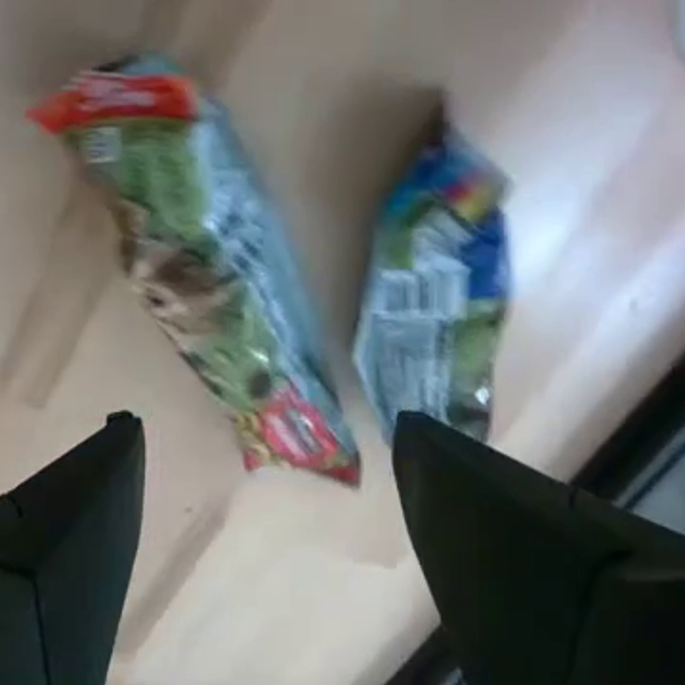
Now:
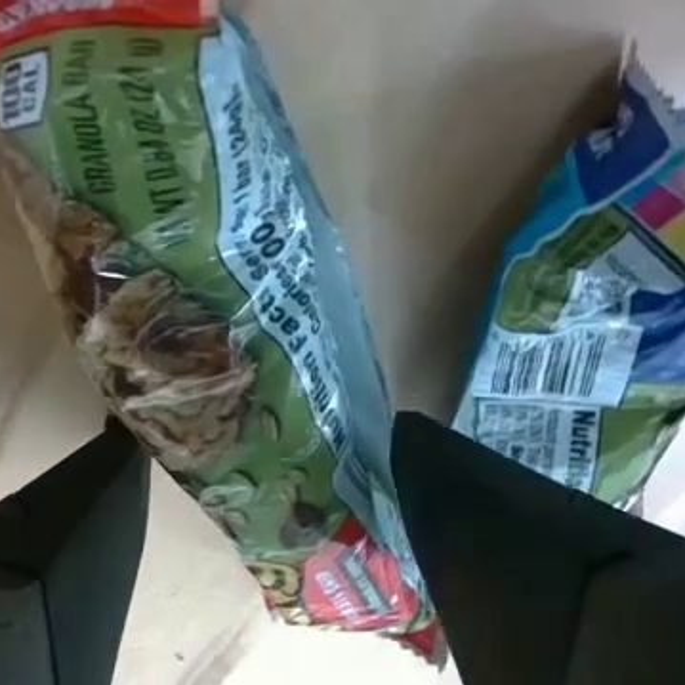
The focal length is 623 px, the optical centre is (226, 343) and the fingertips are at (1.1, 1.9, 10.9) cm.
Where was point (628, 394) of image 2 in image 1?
[469, 308]
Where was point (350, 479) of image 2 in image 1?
[290, 363]
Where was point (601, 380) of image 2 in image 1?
[451, 300]
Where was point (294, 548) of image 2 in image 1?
[256, 400]
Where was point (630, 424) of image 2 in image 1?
[473, 329]
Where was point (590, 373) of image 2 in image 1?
[443, 296]
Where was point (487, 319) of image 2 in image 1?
[377, 264]
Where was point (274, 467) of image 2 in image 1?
[242, 349]
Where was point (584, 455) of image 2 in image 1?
[445, 351]
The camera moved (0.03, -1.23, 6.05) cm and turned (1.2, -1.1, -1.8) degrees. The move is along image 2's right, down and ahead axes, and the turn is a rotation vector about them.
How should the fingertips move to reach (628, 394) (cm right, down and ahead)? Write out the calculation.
Same point in image 1: (469, 308)
Lens distortion: small
Corrected for the turn = (469, 308) rotated by (-1.2, 1.1, 1.8) degrees = (483, 329)
Shift in x = 483 − 628 = -145 px
Pixels from centre = 483 − 226 = 257 px
Depth = (focal length × move right − pixels from centre × move ahead) ÷ shift = (623 × 0.03 − 257 × 6.05) ÷ (-145) = (18.69 − 1554.85) ÷ (-145) = -1536.16 ÷ (-145) = 10.6 cm
Right of the camera = (x − centre x) × depth ÷ focal length = (628 − 226) × 10.6 ÷ 623 = 6.8 cm
Down from the camera = (y − centre y) × depth ÷ focal length = (394 − 343) × 10.6 ÷ 623 = 0.9 cm
From the fingertips = (right, down, depth) − fingertips = (6.8, 0.9, 10.6) − (1.1, 1.9, 10.9) = (5.7, -1.0, -0.3) cm
Between the fingers? no
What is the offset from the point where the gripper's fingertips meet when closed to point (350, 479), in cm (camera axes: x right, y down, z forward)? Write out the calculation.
Same point in image 1: (290, 363)
Lens distortion: small
Corrected for the turn = (290, 363) rotated by (-1.2, 1.1, 1.8) degrees = (301, 378)
Shift in y = 378 − 479 = -101 px
Pixels from centre = 378 − 343 = 35 px
Depth = (focal length × move down − pixels from centre × move ahead) ÷ shift = (623 × (-1.23) − 35 × 6.05) ÷ (-101) = (-766.29 − 211.75) ÷ (-101) = -978.04 ÷ (-101) = 9.7 cm
Right of the camera = (x − centre x) × depth ÷ focal length = (350 − 226) × 9.7 ÷ 623 = 1.9 cm
Down from the camera = (y − centre y) × depth ÷ focal length = (479 − 343) × 9.7 ÷ 623 = 2.1 cm
From the fingertips = (right, down, depth) − fingertips = (1.9, 2.1, 9.7) − (1.1, 1.9, 10.9) = (0.8, 0.2, -1.2) cm
Between the fingers? yes
